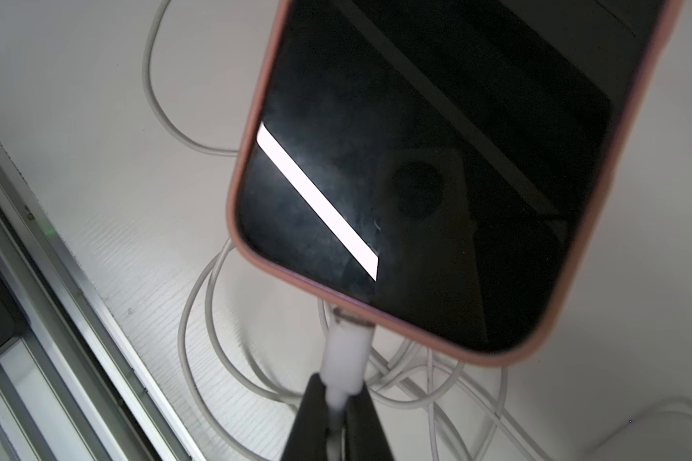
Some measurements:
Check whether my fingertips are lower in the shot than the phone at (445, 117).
yes
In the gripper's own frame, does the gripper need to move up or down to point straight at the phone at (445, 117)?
up
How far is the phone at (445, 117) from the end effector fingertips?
0.075 meters
